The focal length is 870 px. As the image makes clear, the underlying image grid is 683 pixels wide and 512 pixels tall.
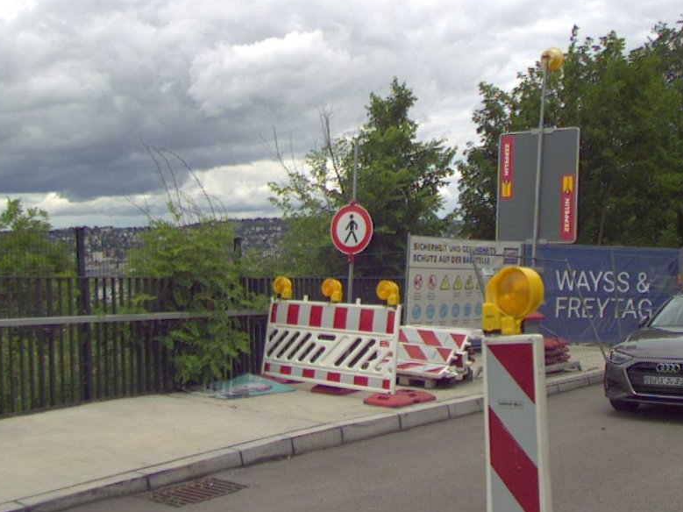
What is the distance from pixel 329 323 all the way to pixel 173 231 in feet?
6.99

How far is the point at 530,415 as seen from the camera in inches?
393

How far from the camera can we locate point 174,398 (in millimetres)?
9316

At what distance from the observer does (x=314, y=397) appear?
9.71 m

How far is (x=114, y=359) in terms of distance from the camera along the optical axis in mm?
9872

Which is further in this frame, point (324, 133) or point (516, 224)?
point (324, 133)

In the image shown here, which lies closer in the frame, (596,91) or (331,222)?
(331,222)

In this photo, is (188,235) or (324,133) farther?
(324,133)

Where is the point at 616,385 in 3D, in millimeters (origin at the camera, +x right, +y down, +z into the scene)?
(3130, 1431, 10156)

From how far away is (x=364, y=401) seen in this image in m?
9.69

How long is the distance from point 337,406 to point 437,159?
8880mm

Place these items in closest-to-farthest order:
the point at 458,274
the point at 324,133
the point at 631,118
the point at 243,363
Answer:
the point at 243,363, the point at 458,274, the point at 324,133, the point at 631,118

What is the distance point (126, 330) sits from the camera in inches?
367

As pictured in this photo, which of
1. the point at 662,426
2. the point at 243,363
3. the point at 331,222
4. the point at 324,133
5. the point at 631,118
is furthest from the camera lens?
the point at 631,118

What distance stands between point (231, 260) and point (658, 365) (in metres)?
5.07

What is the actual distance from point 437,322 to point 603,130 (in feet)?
33.0

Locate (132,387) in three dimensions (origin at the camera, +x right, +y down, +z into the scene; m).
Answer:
(-2.35, 1.42, 9.63)

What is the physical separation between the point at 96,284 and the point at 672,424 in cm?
640

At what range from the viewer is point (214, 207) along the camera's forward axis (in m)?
10.9

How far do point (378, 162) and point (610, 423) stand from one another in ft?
24.1

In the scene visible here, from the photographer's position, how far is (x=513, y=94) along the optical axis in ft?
77.1

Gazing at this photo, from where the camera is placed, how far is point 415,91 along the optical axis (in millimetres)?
17716

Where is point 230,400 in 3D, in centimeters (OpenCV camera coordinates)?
(-122, 152, 941)
